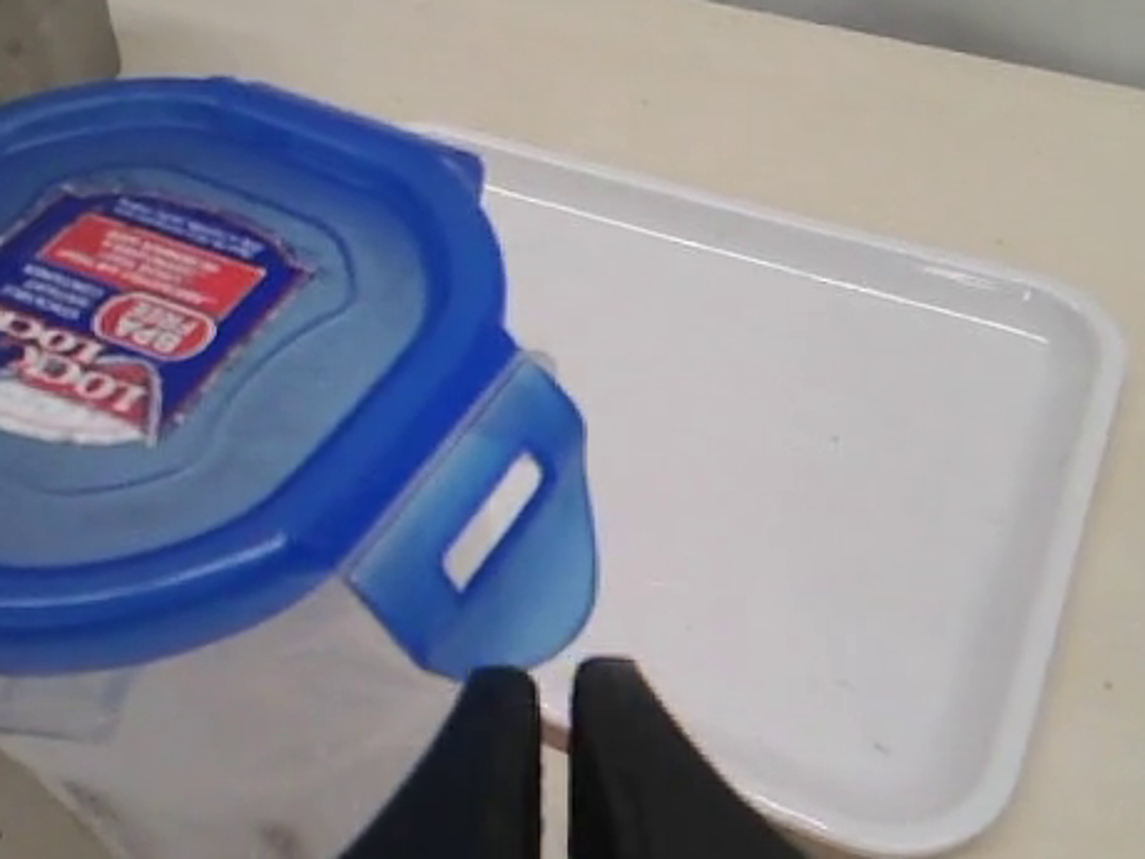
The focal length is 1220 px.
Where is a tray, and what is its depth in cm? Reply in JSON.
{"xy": [852, 427], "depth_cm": 37.4}
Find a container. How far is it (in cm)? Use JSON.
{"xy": [140, 389], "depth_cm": 13.1}
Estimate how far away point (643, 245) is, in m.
0.433
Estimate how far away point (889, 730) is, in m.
0.307
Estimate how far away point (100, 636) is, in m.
0.113
